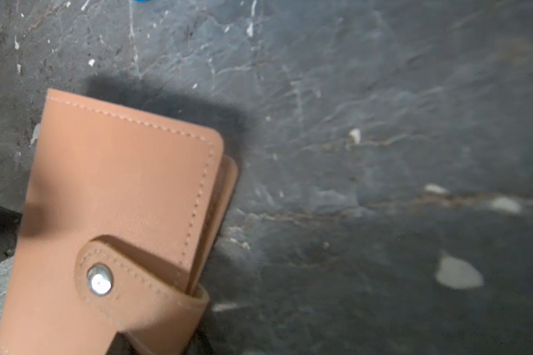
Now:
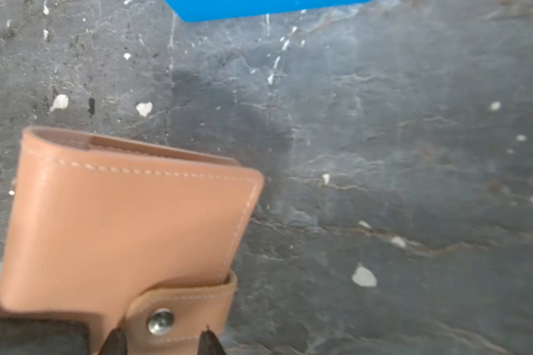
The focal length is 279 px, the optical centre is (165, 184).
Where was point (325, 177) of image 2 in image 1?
[355, 133]
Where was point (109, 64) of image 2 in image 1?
[76, 77]
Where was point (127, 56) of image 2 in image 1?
[91, 62]
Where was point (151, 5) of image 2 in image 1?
[106, 0]
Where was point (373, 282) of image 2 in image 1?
[476, 280]
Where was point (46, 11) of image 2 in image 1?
[17, 46]
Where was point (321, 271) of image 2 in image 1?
[380, 273]
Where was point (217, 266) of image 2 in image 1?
moved
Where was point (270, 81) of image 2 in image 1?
[250, 33]
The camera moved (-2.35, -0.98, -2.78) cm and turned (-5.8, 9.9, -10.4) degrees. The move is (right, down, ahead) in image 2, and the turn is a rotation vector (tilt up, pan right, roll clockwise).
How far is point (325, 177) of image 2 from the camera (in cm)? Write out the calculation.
Same point in image 1: (355, 133)
Lens distortion: small
With the camera's turn undone = (355, 133) rotated by (5.8, -9.9, 10.4) degrees = (302, 138)
Shift in y = 138 - 177 = -39 px
Pixels from centre = 138 - 184 = -46 px
Depth = (focal length · move down - pixels from centre · move ahead) / shift = (279 · (-0.98) - (-46) · (-2.78)) / (-39) = (-273.42 - 127.88) / (-39) = -401.3 / (-39) = 10.3 cm
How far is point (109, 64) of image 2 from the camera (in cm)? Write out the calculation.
Same point in image 1: (76, 77)
Lens distortion: small, but non-square pixels can throw off triangulation
Depth ≈ 14.4 cm
